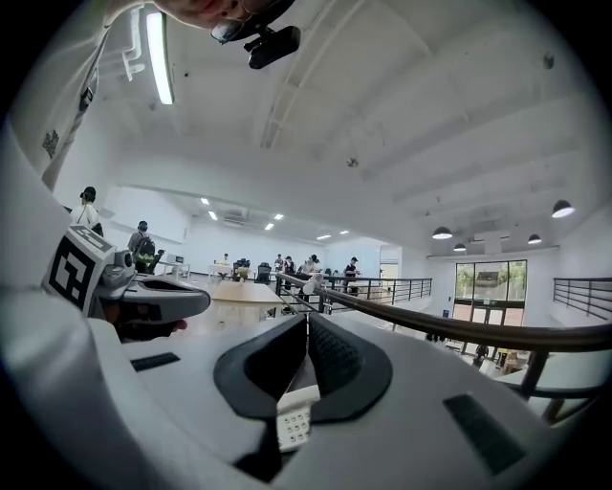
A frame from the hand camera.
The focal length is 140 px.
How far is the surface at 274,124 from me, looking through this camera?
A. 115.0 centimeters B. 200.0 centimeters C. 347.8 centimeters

B.

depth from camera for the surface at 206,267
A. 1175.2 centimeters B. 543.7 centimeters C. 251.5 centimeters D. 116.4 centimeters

B.

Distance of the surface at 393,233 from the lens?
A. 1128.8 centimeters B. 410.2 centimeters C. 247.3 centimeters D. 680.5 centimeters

B.

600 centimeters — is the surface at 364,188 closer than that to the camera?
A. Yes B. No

A.

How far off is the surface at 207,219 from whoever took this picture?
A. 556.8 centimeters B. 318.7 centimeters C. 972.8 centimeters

A.

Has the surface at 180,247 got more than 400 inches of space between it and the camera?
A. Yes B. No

B.

